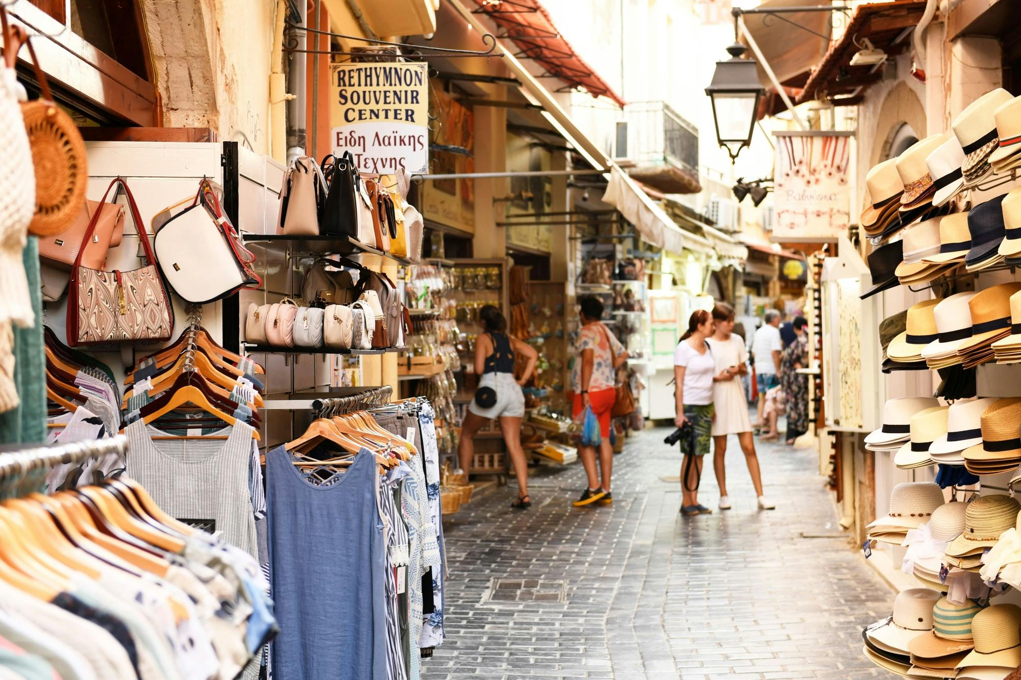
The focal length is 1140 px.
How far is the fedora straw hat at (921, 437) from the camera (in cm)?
450.8
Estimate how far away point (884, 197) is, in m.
4.961
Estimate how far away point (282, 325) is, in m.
4.641
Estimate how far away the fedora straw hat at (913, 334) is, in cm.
460.5
